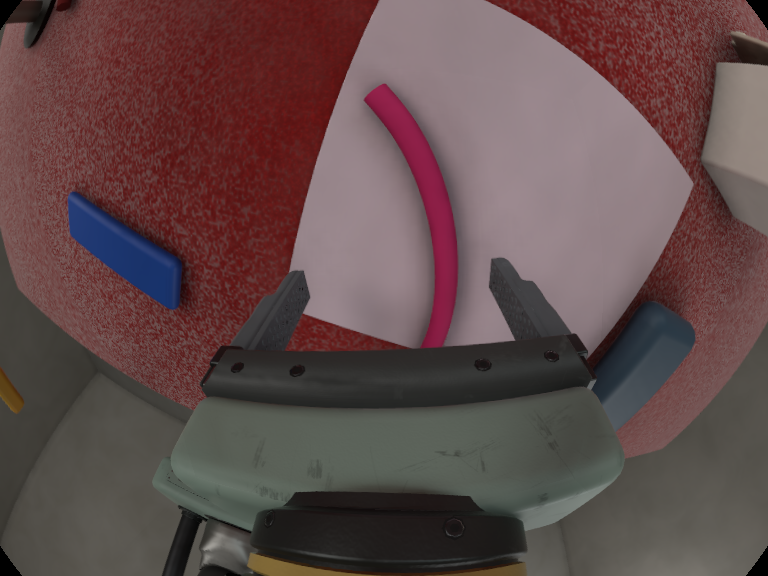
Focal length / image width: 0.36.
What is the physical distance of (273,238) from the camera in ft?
0.618

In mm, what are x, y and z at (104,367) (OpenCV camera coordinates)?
(-2731, 777, 1659)

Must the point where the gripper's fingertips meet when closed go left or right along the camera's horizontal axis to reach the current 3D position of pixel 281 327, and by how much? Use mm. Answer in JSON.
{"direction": "left", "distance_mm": 57}

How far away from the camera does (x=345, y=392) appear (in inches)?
2.57

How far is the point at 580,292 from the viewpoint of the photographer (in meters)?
0.194

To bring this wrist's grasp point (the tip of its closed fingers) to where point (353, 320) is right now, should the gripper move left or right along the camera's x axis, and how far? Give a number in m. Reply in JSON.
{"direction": "left", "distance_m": 0.032}

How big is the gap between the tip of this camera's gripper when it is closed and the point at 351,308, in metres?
0.062

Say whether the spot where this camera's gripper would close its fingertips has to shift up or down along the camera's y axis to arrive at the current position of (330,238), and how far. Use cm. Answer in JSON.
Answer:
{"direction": "up", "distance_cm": 2.8}

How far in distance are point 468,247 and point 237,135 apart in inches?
6.92

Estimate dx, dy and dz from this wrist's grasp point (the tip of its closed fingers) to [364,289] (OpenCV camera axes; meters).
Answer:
(-0.022, 0.007, 0.039)

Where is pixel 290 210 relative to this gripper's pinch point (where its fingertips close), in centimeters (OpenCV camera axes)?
(-7.1, -4.7, 1.4)

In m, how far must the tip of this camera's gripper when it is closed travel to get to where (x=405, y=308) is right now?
0.051

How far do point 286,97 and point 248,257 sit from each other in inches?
4.73

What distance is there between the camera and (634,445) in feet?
1.272

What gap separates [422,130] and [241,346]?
14.8 centimetres

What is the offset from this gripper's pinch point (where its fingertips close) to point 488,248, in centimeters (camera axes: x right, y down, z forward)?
(6.4, -2.1, 1.7)

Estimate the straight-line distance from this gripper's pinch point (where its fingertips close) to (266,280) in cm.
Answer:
10.9

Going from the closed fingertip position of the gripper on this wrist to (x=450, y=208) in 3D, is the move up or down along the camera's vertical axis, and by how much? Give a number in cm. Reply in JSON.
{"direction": "up", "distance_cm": 4.1}

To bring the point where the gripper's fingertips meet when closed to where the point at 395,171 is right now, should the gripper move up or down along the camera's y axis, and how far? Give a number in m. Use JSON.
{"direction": "up", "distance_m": 0.065}

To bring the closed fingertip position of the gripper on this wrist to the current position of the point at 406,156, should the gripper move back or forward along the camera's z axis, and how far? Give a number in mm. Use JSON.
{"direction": "back", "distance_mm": 21}
